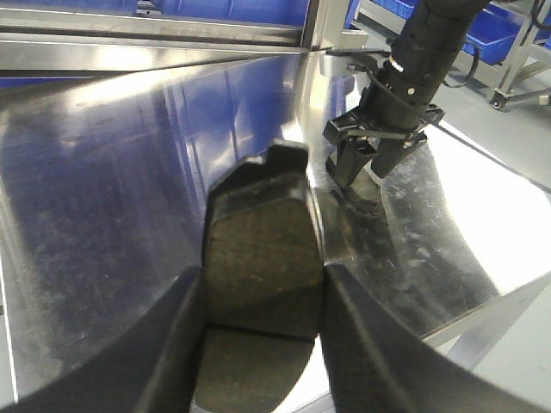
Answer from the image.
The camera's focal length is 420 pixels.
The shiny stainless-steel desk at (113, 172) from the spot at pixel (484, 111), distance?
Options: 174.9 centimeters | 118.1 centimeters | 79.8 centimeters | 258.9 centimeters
258.9 centimeters
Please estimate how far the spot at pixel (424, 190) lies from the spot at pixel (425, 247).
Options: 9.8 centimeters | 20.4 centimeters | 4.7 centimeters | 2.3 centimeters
9.8 centimeters
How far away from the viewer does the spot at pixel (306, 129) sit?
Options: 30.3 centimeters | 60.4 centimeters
60.4 centimeters
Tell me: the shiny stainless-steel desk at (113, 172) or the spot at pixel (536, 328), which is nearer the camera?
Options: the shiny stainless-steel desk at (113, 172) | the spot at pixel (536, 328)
the shiny stainless-steel desk at (113, 172)
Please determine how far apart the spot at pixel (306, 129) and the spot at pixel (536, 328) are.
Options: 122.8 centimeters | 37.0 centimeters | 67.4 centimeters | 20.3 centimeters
122.8 centimeters
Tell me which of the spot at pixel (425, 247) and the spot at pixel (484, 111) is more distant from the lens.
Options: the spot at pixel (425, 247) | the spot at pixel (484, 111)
the spot at pixel (484, 111)
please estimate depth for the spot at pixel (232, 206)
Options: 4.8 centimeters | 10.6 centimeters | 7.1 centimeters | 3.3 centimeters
10.6 centimeters
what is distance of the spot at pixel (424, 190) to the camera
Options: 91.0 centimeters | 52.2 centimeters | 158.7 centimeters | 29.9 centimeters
52.2 centimeters
